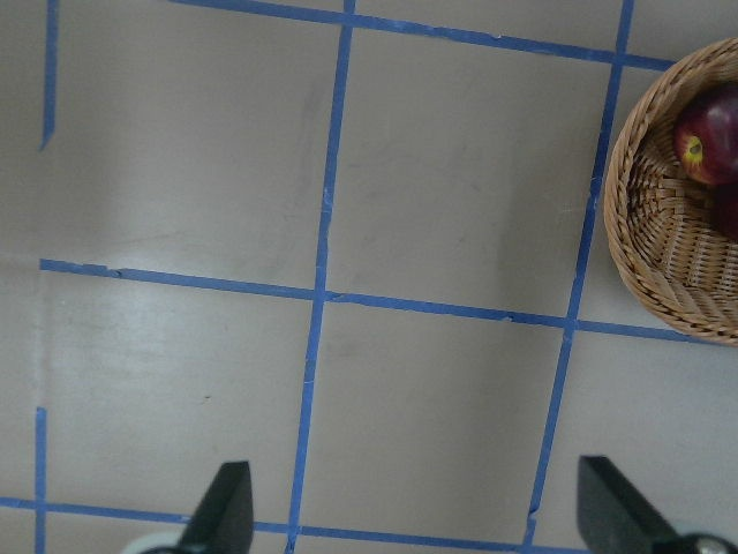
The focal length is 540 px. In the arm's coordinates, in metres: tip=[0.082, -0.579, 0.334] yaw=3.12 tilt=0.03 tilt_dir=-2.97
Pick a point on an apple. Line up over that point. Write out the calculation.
Apple: pixel (706, 127)
Where the gripper would land: (374, 301)
Error right in the picture ≈ 0.259 m
Error up in the picture ≈ 0.142 m
Picture right, in the arm's axes = (cos(yaw), sin(yaw)) = (cos(3.12), sin(3.12)) = (-1.000, 0.022)
Picture up, in the arm's axes = (-sin(yaw), cos(yaw)) = (-0.022, -1.000)
Move = error right * picture right + error up * picture up = 0.259 * (-1.000, 0.022) + 0.142 * (-0.022, -1.000) = (-0.262, -0.136) m
New position = tip + move = (0.082, -0.579) + (-0.262, -0.136) = (-0.180, -0.715) m
Length of the move = sqrt((-0.262)^2 + (-0.136)^2) = 0.295 m
Lined up to begin with (within 0.02 m)? 0.295 >= 0.02, so no
